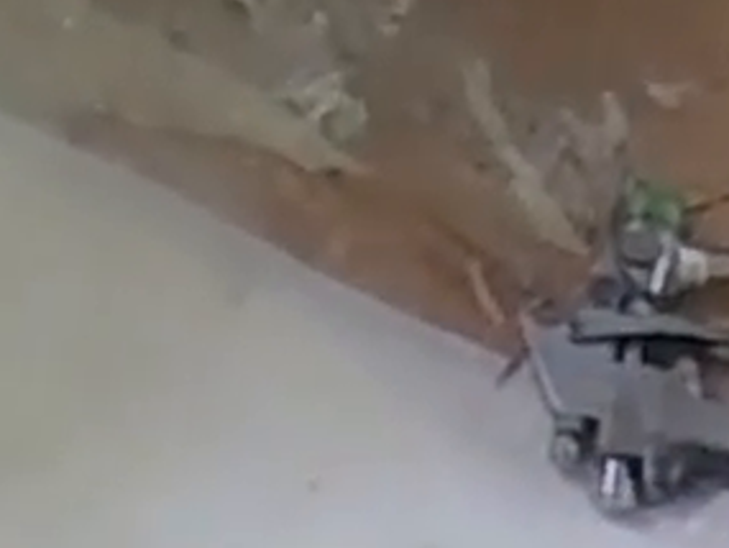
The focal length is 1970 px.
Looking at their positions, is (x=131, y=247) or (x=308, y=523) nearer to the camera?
(x=308, y=523)

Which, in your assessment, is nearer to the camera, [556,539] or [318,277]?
[556,539]

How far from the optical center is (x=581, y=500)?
27.96 inches

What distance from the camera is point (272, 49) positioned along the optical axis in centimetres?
85.4

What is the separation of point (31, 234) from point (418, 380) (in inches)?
6.75

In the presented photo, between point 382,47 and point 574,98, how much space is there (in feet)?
0.30

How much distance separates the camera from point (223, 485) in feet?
2.37

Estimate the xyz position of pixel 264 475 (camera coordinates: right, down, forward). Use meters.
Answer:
(-0.036, 0.073, 0.724)

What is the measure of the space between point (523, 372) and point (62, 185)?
21.6 centimetres

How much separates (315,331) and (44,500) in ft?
0.40

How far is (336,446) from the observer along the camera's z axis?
730 millimetres

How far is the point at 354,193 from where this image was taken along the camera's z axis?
0.80 meters

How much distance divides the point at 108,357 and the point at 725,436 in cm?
23.4

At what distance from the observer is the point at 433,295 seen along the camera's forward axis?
0.78 m

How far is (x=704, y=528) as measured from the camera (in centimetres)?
69.9

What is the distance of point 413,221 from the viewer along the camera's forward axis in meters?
0.79

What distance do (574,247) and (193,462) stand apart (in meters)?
0.17

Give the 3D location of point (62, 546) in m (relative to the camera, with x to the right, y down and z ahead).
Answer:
(-0.106, 0.096, 0.710)

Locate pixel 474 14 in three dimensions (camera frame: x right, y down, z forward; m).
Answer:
(0.048, -0.113, 0.855)

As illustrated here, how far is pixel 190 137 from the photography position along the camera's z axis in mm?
835
